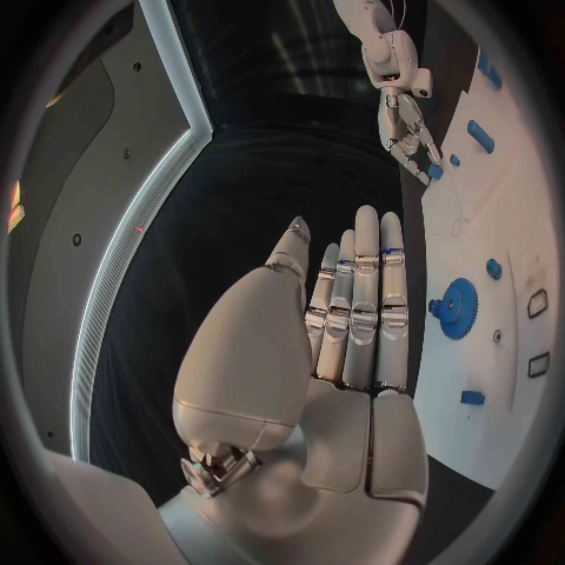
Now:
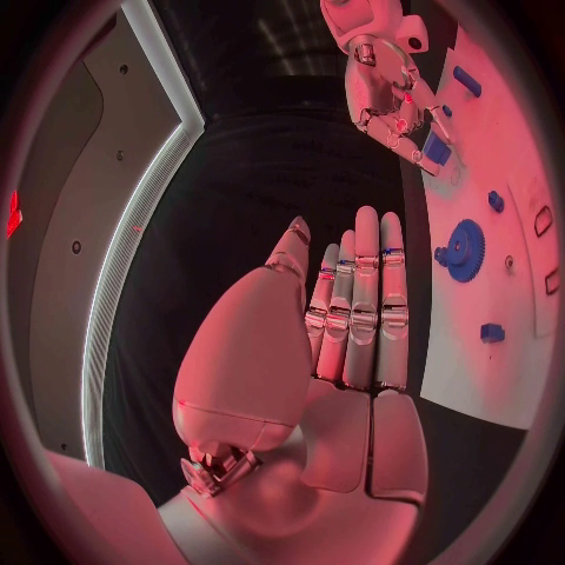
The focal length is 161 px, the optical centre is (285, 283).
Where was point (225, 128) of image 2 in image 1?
[232, 138]
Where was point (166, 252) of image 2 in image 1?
[166, 257]
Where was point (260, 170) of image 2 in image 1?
[264, 185]
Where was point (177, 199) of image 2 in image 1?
[180, 204]
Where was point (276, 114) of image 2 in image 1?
[283, 129]
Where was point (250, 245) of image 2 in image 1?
[249, 260]
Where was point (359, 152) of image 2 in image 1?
[363, 175]
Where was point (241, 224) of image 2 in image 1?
[242, 238]
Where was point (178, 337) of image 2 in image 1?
[173, 343]
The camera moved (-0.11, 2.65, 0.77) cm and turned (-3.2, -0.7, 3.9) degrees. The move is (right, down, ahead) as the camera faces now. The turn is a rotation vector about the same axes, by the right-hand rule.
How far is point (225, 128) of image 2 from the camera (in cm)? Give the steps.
Match in image 1: (232, 138)
Lens distortion: too large to triangulate
Depth ≈ 107.3 cm
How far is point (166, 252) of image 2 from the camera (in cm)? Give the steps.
Match in image 1: (166, 257)
Lens distortion: too large to triangulate
Depth ≈ 85.0 cm
